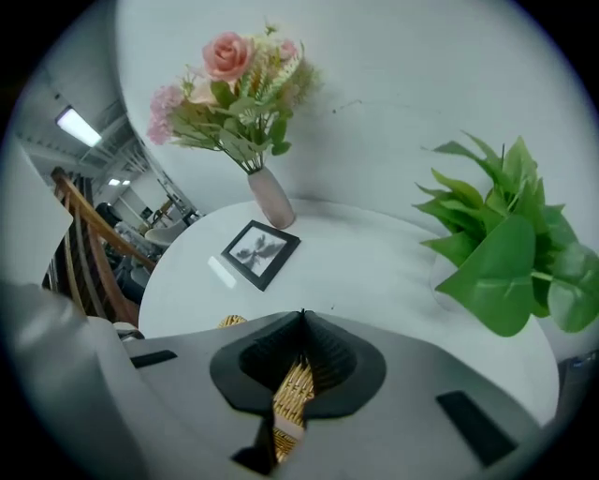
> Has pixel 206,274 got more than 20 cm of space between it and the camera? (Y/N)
Y
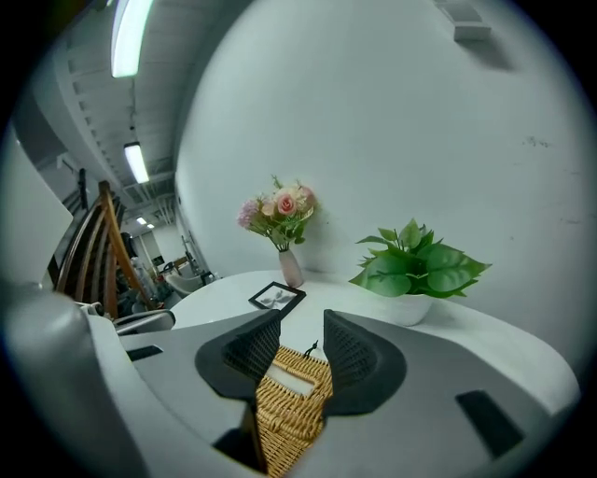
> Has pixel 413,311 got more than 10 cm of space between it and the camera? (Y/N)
Y
